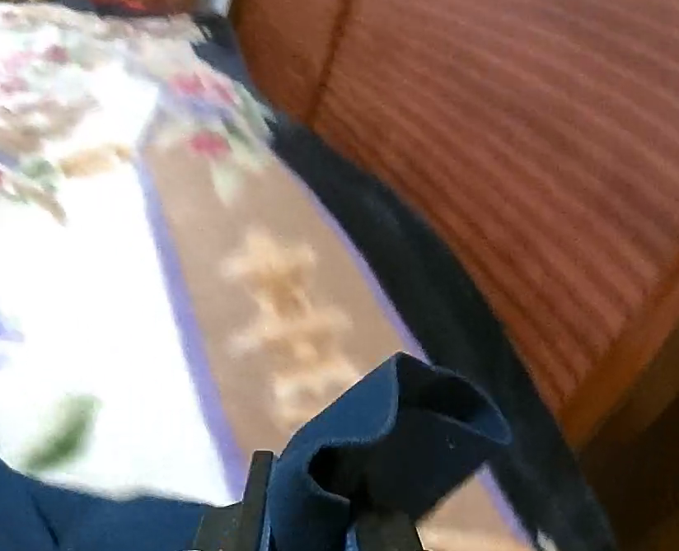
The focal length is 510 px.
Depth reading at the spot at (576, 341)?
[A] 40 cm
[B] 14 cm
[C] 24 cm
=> [A] 40 cm
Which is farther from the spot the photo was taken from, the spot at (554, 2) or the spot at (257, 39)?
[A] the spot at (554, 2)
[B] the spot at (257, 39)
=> [B] the spot at (257, 39)
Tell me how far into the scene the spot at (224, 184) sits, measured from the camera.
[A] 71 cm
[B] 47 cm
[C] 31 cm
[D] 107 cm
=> [B] 47 cm
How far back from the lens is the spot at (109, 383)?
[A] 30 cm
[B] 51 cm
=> [A] 30 cm
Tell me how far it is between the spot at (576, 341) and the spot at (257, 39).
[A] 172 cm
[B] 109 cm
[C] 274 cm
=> [B] 109 cm
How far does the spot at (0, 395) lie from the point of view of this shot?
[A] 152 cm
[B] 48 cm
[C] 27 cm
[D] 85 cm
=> [C] 27 cm
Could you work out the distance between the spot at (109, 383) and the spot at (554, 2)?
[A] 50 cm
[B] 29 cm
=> [A] 50 cm
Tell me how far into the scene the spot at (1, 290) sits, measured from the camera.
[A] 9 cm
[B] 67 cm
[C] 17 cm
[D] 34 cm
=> [D] 34 cm
